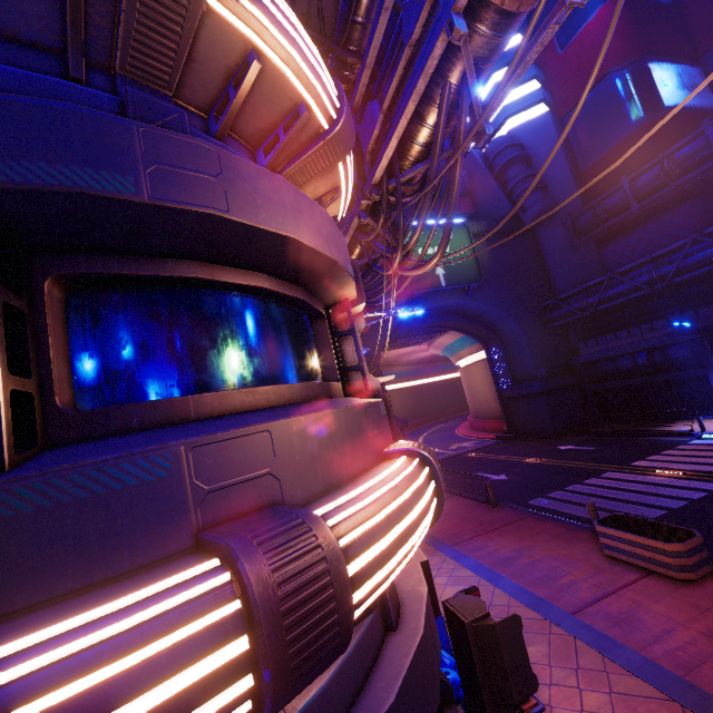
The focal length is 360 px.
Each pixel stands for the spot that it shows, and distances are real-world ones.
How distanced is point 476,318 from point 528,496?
18.8 m

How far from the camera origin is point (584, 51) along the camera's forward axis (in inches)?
1145

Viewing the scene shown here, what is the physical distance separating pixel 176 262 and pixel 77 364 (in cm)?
110

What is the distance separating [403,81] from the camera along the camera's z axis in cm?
835

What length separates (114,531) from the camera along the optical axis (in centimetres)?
196

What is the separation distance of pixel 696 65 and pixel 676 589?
40530 millimetres

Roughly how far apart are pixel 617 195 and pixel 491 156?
33.7 feet

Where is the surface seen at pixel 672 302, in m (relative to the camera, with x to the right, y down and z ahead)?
(21.17, -3.62, 23.89)

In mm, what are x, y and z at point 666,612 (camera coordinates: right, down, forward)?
(6255, 5155, 7188)

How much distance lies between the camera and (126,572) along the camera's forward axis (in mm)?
1947

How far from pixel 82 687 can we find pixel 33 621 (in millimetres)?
572

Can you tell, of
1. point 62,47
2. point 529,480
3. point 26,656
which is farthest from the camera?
point 529,480

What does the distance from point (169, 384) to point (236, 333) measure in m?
0.80

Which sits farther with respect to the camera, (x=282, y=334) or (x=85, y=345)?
(x=282, y=334)

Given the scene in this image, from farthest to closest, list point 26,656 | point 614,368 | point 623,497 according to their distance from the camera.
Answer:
1. point 614,368
2. point 623,497
3. point 26,656

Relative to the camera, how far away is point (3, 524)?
5.88 feet

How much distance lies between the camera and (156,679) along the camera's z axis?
1.41 metres

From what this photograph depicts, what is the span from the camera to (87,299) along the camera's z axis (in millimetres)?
2859

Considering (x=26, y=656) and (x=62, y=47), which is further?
(x=62, y=47)

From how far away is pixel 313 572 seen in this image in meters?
1.84

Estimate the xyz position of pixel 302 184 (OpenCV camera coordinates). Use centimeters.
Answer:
(-74, -235, 487)

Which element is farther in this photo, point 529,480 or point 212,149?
point 529,480

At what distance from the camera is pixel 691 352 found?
22.3 meters
